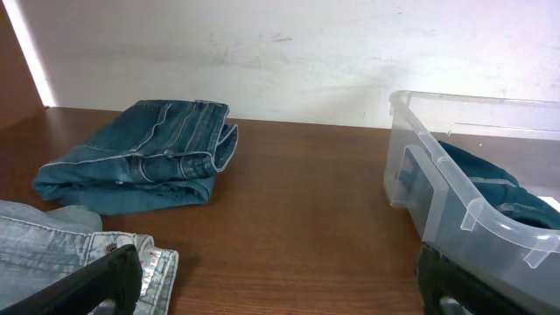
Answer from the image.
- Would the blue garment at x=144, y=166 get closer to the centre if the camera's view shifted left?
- yes
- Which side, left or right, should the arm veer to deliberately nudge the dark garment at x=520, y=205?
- right
